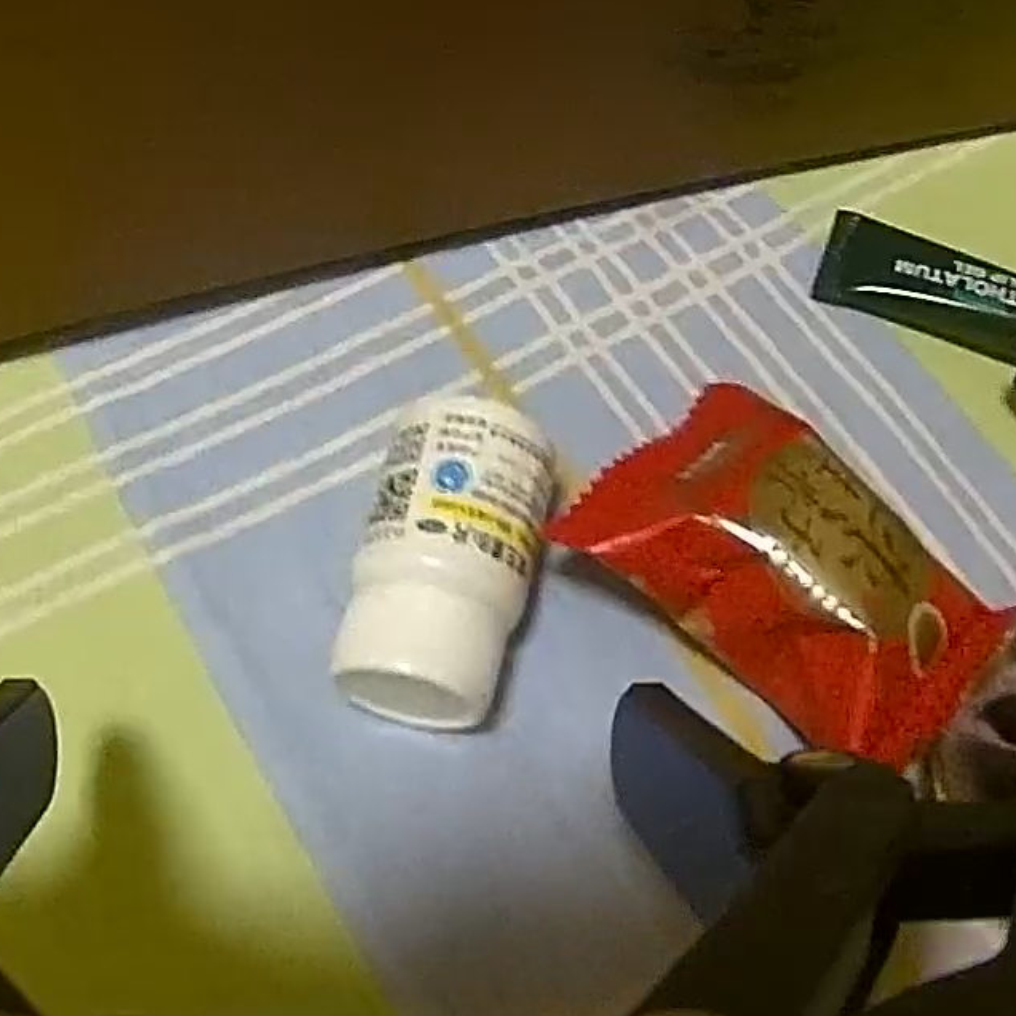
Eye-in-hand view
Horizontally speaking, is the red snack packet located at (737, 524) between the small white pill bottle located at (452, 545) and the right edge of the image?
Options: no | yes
yes
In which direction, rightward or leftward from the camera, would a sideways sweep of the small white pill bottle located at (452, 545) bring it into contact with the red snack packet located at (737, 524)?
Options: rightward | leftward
rightward
